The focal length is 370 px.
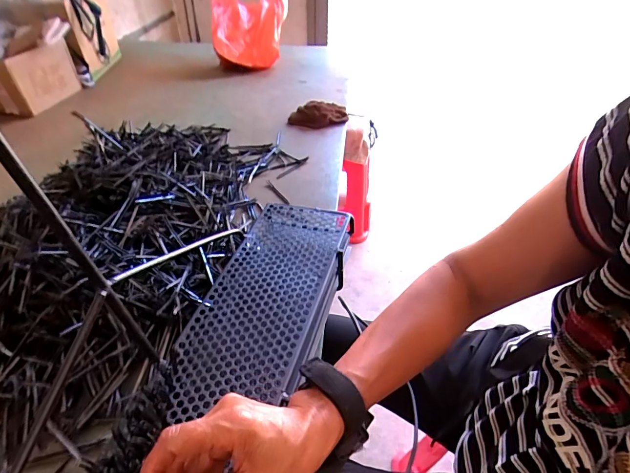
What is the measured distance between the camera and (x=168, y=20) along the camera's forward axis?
5.342ft

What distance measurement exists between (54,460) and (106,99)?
3.210 feet

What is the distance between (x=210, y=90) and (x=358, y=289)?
76.5cm

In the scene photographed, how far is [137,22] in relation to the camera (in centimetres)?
148.9

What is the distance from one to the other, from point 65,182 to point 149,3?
4.331 feet

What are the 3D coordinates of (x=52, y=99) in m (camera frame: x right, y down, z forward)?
(-0.723, -0.377, 1.015)

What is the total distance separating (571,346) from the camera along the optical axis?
0.276m

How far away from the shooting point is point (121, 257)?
503 millimetres

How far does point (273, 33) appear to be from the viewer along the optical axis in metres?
1.136

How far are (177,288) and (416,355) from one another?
342mm

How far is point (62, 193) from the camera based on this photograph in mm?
582

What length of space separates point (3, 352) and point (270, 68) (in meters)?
1.004

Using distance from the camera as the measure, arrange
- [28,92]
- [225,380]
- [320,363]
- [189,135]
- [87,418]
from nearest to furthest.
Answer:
[320,363]
[225,380]
[87,418]
[189,135]
[28,92]

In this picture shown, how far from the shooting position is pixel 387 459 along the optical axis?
2.985 ft

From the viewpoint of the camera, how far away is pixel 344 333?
0.631m

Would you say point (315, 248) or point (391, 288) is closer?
point (315, 248)

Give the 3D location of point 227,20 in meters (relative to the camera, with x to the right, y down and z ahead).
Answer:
(-0.269, -0.666, 1.140)

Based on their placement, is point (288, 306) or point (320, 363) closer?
point (320, 363)

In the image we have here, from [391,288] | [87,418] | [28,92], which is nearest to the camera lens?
[87,418]

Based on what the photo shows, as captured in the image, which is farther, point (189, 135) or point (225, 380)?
point (189, 135)

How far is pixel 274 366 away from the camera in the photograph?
1.305 ft

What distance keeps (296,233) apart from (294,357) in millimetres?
202

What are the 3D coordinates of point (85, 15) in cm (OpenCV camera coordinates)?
(-65.5, -63.1, 105.4)
